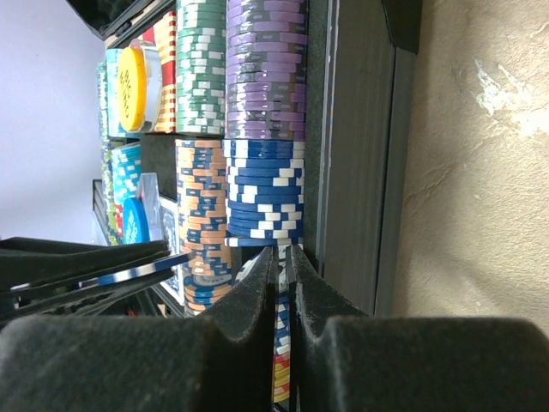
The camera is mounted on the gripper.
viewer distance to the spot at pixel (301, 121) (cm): 13.5
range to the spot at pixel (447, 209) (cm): 14.5
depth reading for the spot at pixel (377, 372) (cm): 3.1
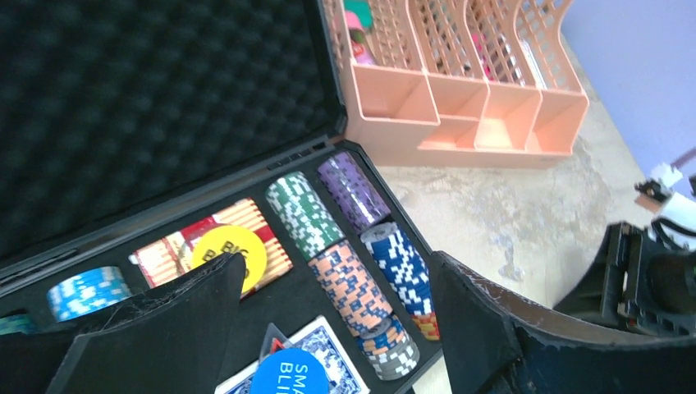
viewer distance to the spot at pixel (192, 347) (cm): 10.1
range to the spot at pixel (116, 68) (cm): 24.2
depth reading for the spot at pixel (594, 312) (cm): 35.0
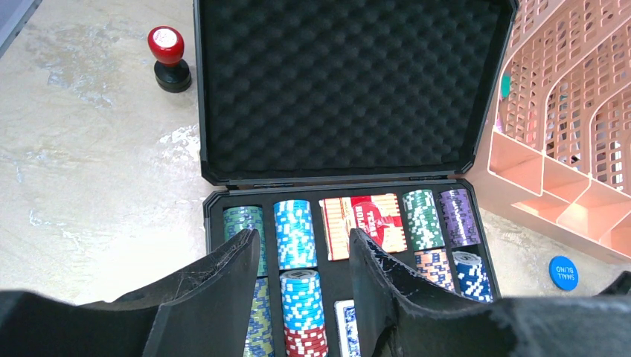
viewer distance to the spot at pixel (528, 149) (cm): 41.5
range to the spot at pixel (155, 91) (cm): 38.9
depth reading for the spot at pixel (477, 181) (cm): 41.3
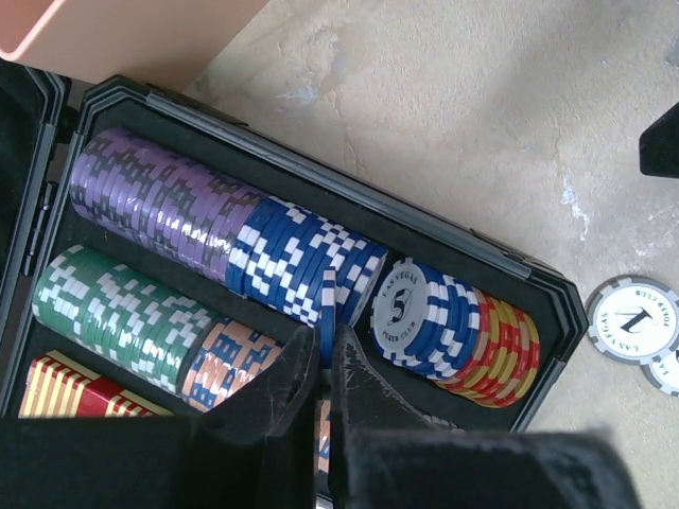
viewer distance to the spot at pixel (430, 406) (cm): 17.2
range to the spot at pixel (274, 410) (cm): 7.9
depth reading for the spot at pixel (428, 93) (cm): 20.4
